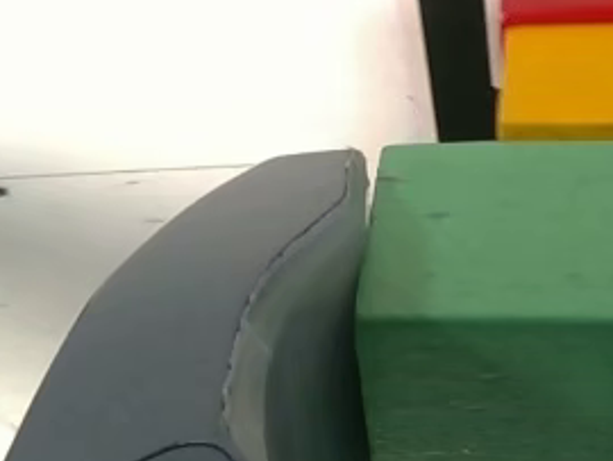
the spot at column 393, row 114 to the yellow cube at column 607, row 82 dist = 9.8 cm
the spot at column 602, row 321 distance from the green cube at column 527, row 323 = 0.8 cm
depth at the green cube at column 527, row 323 = 9.8 cm
